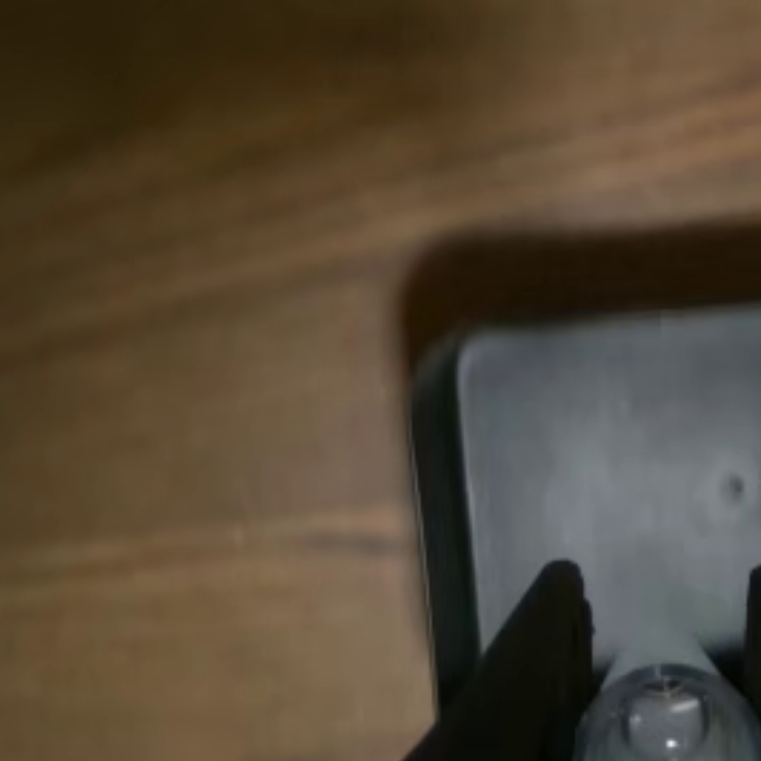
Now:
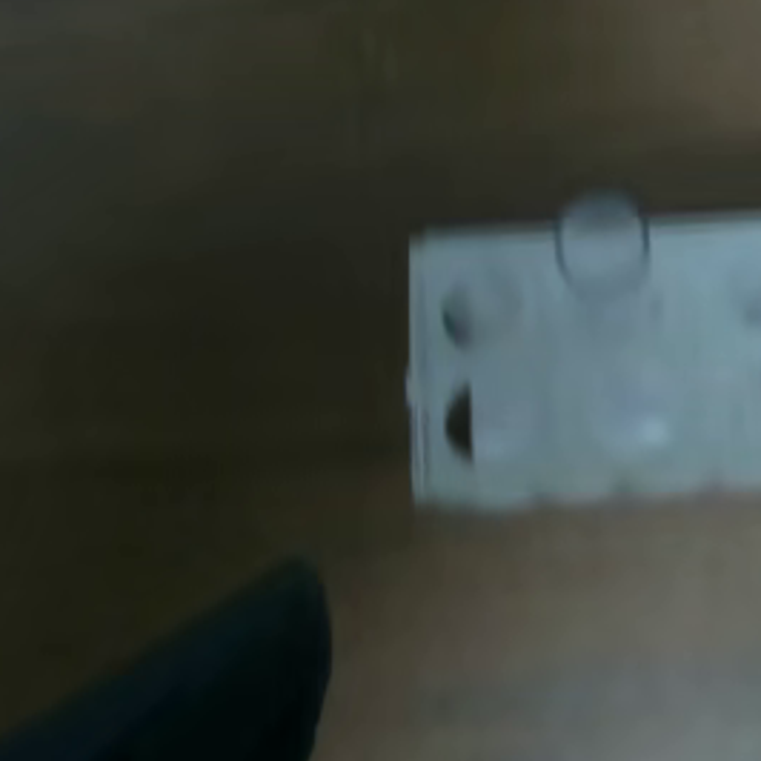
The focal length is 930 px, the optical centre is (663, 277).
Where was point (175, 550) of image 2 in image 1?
out of view
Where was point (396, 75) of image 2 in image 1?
out of view
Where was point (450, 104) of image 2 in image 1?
out of view
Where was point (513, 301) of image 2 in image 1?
out of view
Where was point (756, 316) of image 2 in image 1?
out of view
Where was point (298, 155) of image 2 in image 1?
out of view
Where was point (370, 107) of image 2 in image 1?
out of view
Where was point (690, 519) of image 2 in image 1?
out of view
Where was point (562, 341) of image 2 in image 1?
out of view
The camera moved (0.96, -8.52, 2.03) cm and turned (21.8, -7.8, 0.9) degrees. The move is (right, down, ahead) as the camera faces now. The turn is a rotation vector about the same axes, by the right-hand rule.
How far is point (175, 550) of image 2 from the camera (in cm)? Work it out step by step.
Same point in image 1: out of view, so can't triangulate
Depth ≈ 26.6 cm
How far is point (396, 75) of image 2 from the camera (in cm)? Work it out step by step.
Same point in image 1: out of view, so can't triangulate
Depth ≈ 30.9 cm
